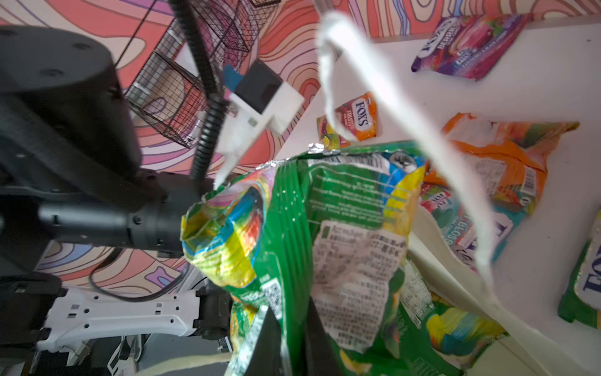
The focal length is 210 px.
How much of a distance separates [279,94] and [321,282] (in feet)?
0.405

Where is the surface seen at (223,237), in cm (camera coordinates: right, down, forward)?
(-2.8, 2.0, 9.0)

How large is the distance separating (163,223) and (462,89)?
1.743 ft

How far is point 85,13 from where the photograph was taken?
1.306 feet

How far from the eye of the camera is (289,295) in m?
0.073

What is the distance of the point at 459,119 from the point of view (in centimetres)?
35.6

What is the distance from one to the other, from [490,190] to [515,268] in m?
0.096

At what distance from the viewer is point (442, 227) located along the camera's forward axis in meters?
0.301

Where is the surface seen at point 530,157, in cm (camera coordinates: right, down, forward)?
(32.5, -3.7, 28.1)

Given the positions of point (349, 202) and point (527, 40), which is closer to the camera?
point (349, 202)

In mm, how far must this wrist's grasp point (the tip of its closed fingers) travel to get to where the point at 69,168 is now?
115

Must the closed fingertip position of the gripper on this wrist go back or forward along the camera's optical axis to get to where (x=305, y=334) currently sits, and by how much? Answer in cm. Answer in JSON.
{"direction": "back", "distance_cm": 2.2}

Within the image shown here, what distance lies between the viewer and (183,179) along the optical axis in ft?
0.502

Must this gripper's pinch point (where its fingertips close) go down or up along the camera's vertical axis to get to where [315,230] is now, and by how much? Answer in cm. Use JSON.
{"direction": "up", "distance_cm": 3.4}

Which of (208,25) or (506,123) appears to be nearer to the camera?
(506,123)

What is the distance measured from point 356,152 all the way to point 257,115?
0.086m

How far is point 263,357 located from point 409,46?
0.670 m

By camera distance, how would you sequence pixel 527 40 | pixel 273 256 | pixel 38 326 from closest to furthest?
pixel 273 256, pixel 38 326, pixel 527 40

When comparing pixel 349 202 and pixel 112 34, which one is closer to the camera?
pixel 349 202

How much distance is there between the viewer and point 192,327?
373mm

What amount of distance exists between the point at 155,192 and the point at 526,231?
43.0 cm

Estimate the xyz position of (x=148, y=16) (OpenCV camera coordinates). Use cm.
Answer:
(-29.5, -33.8, 44.3)

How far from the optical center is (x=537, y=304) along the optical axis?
249mm

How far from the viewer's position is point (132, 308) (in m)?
0.339

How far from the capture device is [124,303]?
33.7cm

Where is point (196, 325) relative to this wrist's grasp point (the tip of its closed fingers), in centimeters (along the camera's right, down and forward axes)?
(-16.3, 18.0, 28.0)

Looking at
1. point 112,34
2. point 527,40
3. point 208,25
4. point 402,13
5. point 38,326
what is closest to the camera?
point 38,326
